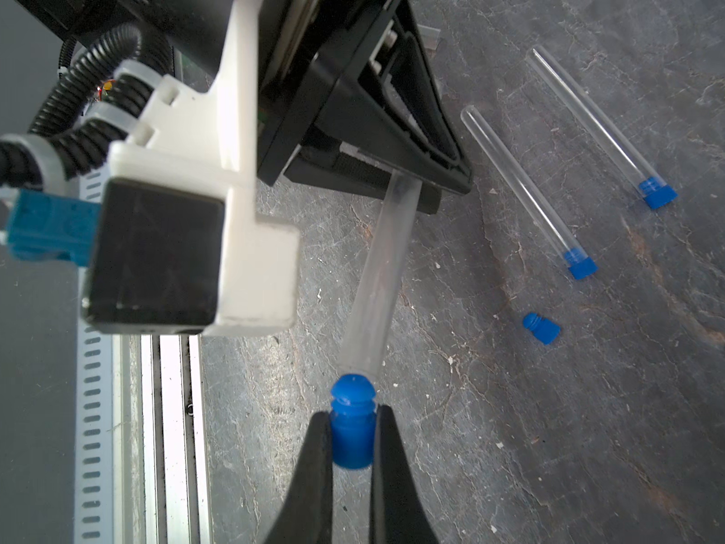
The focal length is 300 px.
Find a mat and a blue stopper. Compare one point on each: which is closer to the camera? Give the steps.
Mat: at (621, 423), depth ≈ 21.8 cm
Blue stopper: at (351, 444), depth ≈ 8.7 cm
Depths: 8.7 < 21.8
Answer: blue stopper
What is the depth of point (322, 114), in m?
0.10
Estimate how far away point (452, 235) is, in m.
0.26
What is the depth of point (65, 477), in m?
0.28
